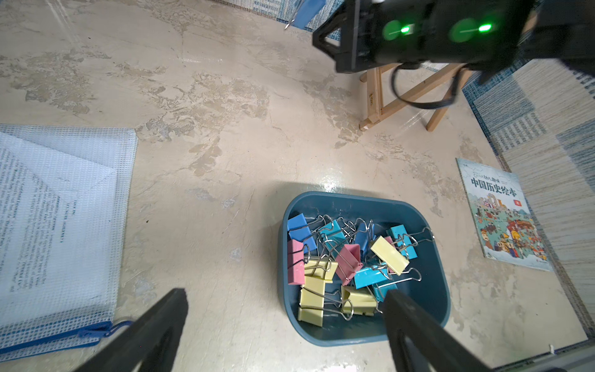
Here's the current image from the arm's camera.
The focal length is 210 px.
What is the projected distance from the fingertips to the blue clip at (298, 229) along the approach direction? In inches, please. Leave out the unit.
6.8
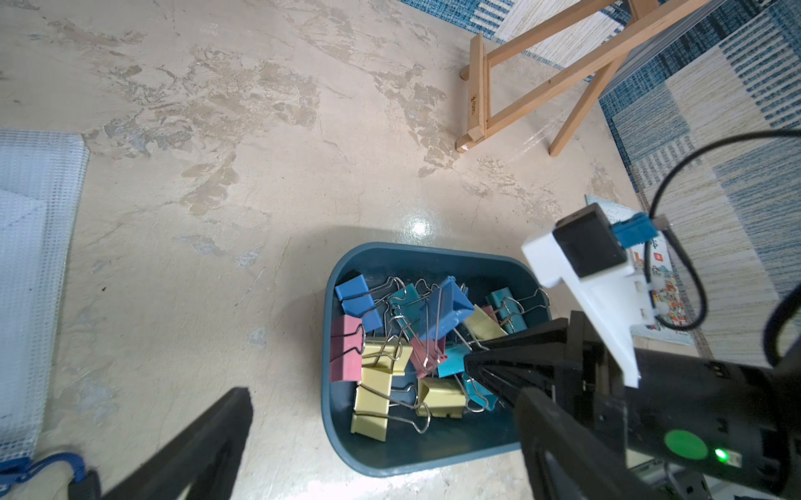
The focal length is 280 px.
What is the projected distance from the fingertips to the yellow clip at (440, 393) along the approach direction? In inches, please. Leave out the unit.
4.5
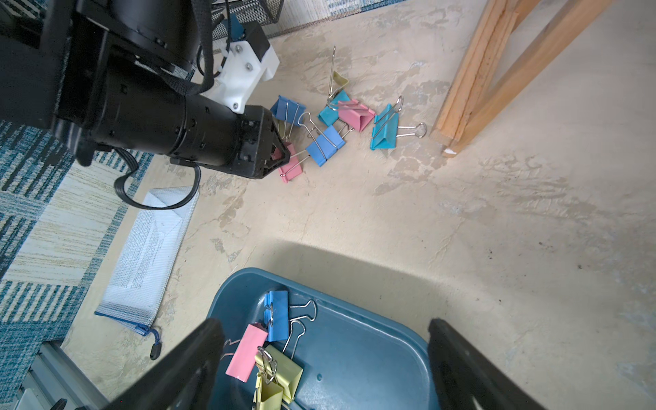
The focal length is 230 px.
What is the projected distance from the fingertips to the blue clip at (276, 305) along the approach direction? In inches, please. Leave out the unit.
5.2
